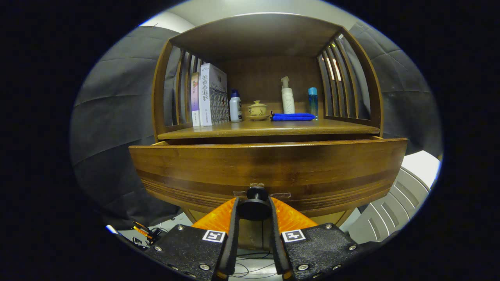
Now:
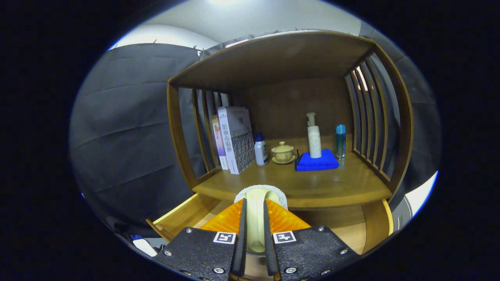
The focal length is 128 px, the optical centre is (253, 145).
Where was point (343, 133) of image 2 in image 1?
[315, 94]
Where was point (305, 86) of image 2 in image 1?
[281, 61]
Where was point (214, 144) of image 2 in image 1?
[189, 99]
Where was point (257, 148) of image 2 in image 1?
[232, 102]
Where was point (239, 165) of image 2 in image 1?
[213, 116]
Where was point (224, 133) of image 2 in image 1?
[203, 83]
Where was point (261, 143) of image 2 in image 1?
[237, 99]
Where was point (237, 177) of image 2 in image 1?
[209, 127]
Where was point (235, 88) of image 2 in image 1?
[217, 58]
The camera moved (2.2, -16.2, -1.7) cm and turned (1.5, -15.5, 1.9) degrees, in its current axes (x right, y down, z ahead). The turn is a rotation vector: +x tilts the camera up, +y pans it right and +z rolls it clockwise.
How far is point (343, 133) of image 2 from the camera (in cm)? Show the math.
Same point in image 1: (315, 94)
Lens distortion: too large to triangulate
Estimated depth ≈ 34.4 cm
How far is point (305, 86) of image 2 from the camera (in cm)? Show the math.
Same point in image 1: (281, 61)
Lens distortion: too large to triangulate
Estimated depth ≈ 43.4 cm
